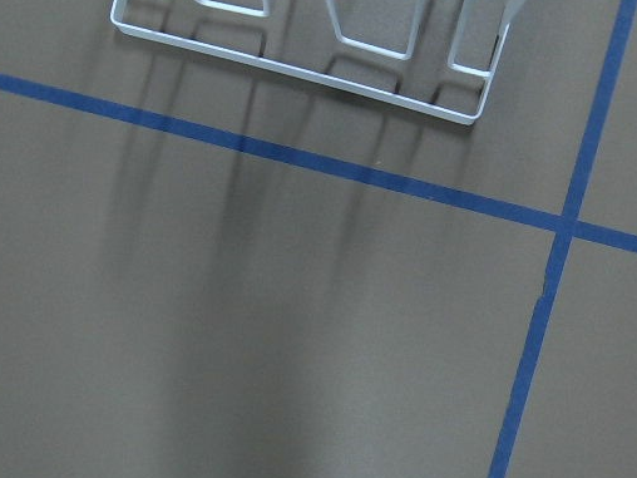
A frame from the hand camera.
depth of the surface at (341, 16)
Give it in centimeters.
35.6

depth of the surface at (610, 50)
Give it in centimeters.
35.0

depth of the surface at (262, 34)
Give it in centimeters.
35.7

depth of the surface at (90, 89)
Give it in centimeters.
36.2

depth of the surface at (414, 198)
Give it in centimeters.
35.2

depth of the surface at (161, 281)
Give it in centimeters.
35.7

